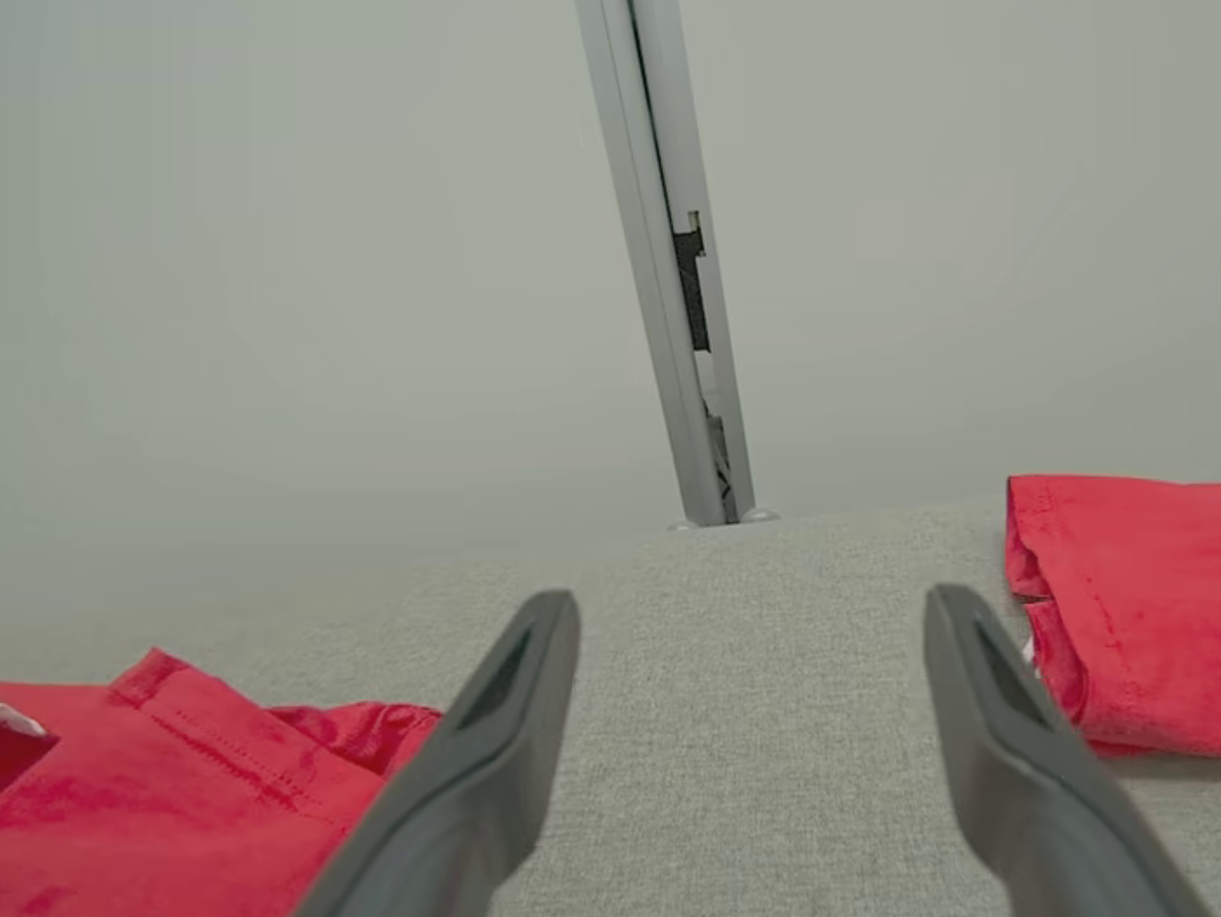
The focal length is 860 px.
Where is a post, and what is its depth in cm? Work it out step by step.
Pixel: (656, 192)
Edges: (615, 188), (704, 173)
Apparent size = sqrt((704 - 615)**2 + (188 - 173)**2) = 90 px
Physical size ~ 7.0 cm
Depth = focal length * physical size / apparent size = 860 * 7.0 / 90 = 66.9 cm
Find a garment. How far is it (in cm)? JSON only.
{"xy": [30, 872], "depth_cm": 19.4}
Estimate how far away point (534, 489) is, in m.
0.78
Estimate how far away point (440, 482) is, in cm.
77.6
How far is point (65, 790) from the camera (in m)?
0.22
